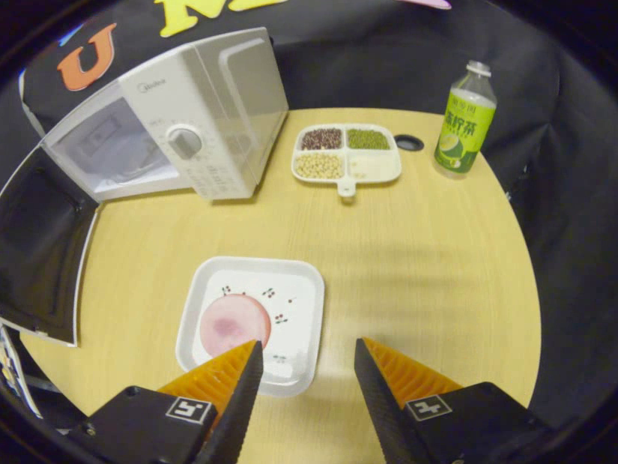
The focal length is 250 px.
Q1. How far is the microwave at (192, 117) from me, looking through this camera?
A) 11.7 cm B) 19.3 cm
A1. B

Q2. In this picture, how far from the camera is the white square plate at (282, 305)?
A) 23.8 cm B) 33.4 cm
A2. A

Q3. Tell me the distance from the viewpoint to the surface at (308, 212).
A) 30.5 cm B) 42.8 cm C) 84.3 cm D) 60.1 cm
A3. A

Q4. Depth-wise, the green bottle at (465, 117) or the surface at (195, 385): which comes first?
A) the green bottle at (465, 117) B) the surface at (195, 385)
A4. B

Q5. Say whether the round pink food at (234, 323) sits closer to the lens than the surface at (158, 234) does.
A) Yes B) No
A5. A

